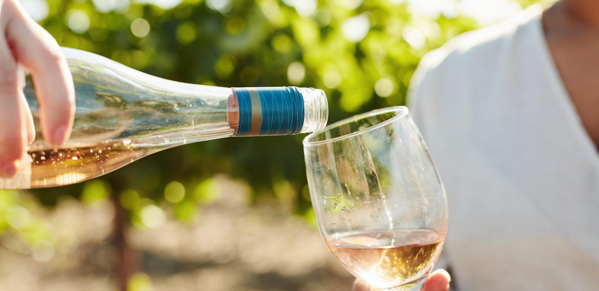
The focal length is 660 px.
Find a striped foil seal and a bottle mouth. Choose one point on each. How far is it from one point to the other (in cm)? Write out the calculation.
Striped foil seal: pixel (269, 111), depth ≈ 40.7 cm
Bottle mouth: pixel (314, 109), depth ≈ 42.9 cm
Offset in the image plane ≈ 2.9 cm
Depth offset = 42.9 - 40.7 = 2.2 cm
Straight-line distance = sqrt(offset in the image plane^2 + depth offset^2) = sqrt(2.9^2 + 2.2^2) = 3.6 cm
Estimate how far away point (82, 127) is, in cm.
45.1
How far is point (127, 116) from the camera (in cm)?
46.5
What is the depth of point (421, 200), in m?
0.439
